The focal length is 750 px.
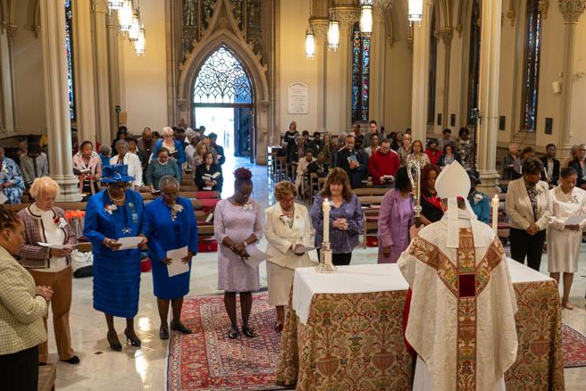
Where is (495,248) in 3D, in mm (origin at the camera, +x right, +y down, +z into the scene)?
(1262, 331, 4616)

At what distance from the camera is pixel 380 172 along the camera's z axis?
13.2 metres

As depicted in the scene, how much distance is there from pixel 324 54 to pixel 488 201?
18.2 m

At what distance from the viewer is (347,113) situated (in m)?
25.3

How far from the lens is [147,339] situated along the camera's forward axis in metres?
7.04

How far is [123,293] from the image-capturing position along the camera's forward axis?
662 centimetres

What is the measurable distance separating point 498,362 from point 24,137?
24.0 metres

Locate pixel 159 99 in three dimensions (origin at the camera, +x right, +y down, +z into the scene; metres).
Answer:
(-4.30, -3.09, 24.79)

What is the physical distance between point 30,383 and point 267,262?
9.39 ft

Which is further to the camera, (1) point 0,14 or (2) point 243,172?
(1) point 0,14

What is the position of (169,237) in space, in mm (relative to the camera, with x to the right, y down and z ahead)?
(-1106, 375, 6810)

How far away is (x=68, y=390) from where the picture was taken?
5.89m

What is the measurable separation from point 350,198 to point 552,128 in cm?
1167

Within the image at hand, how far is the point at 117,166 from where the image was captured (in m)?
6.69

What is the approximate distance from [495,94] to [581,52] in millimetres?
6813

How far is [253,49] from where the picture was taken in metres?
25.5

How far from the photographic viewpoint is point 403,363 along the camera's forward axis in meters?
5.17

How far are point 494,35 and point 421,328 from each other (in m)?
7.18

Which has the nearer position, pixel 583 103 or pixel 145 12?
pixel 583 103

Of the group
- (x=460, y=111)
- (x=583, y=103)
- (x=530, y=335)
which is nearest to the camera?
(x=530, y=335)

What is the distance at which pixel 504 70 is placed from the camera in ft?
64.9

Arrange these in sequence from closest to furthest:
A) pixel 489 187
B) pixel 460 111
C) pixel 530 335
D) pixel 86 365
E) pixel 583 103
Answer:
pixel 530 335, pixel 86 365, pixel 489 187, pixel 583 103, pixel 460 111
